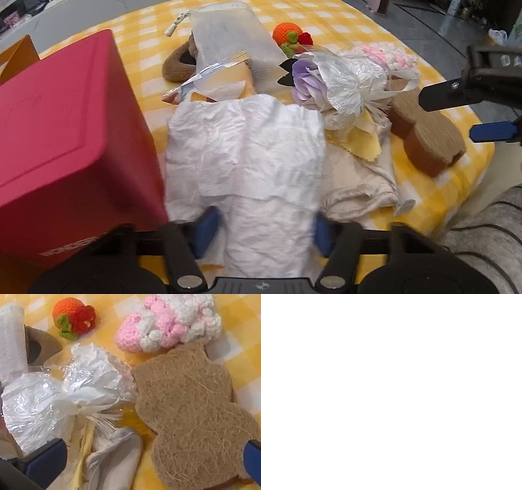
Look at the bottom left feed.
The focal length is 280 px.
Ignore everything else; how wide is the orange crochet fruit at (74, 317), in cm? Best guess: 4.9 cm.
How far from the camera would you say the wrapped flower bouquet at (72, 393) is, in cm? Looks like 21.0 cm.
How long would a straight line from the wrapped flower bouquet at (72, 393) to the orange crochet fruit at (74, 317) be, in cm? 12.0 cm
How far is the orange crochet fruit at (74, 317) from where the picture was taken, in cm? About 29.6 cm from the camera.
